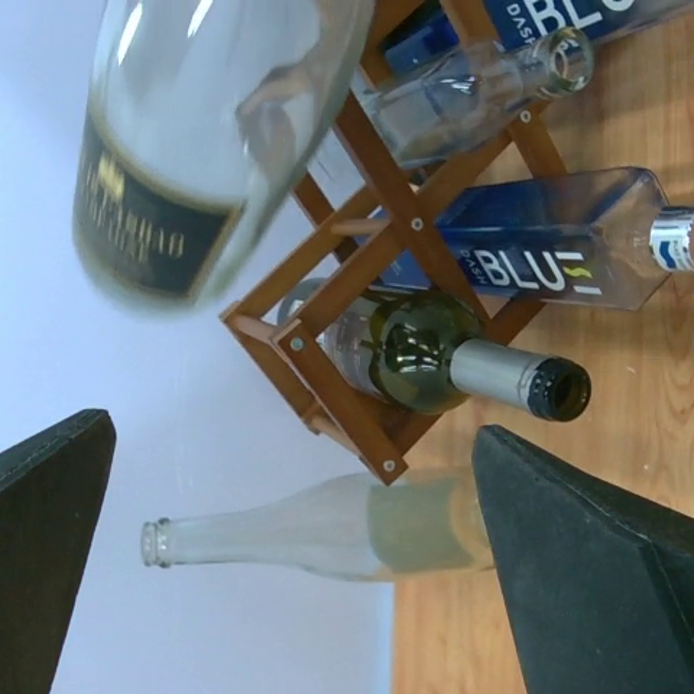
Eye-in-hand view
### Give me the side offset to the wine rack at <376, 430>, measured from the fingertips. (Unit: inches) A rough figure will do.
Right 2 inches.

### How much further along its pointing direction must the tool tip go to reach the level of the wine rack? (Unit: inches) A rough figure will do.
5 inches.

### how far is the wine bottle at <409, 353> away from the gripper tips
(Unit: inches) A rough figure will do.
9 inches.

